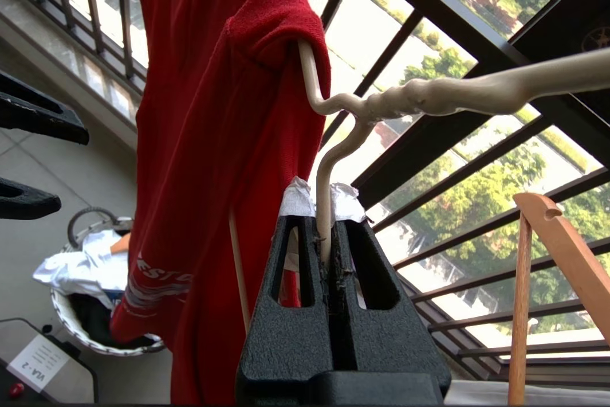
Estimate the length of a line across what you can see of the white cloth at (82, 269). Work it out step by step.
True span: about 16.6 cm
Opposite edges: (75, 292), (94, 233)
Span in pixels = sqrt((94 - 75)^2 + (292 - 233)^2) = 62 px
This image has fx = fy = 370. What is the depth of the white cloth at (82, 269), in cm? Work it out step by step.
Distance from the camera = focal length * true span / span in pixels = 370 * 16.6 / 62 = 99.1 cm
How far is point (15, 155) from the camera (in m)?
1.410
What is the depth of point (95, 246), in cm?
101.2
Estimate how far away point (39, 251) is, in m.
1.295
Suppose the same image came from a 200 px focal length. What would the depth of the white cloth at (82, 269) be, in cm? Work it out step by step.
Distance from the camera = focal length * true span / span in pixels = 200 * 16.6 / 62 = 53.5 cm
